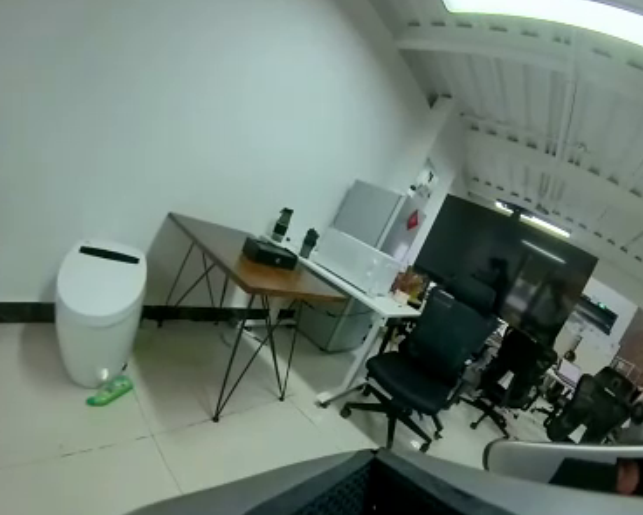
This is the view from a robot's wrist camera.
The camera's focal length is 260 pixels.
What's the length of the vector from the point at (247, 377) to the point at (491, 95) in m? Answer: 3.18 m
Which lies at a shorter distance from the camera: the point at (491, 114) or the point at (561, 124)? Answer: the point at (561, 124)
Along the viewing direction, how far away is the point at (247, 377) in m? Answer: 1.49 m
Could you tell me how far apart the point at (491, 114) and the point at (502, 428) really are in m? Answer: 3.31 m
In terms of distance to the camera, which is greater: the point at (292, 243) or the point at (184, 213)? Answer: the point at (292, 243)
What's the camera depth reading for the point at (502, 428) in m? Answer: 1.84 m
